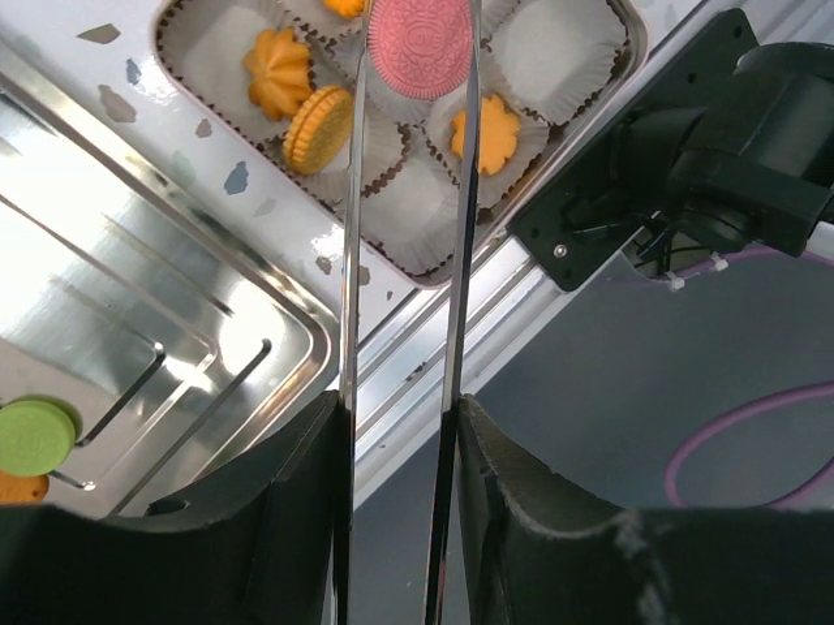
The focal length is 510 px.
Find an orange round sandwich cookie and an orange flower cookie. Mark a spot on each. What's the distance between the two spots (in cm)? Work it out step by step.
Orange round sandwich cookie: pixel (319, 129), depth ≈ 24.5 cm
Orange flower cookie: pixel (276, 64), depth ≈ 24.1 cm
Gap across the image ≈ 3.6 cm
Depth gap = 24.5 − 24.1 = 0.4 cm
Total distance = √(gap across the image² + depth gap²) = √(3.6² + 0.4²) = 3.6 cm
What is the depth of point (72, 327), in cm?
28.8
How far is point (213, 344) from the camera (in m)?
0.313
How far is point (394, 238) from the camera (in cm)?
30.8
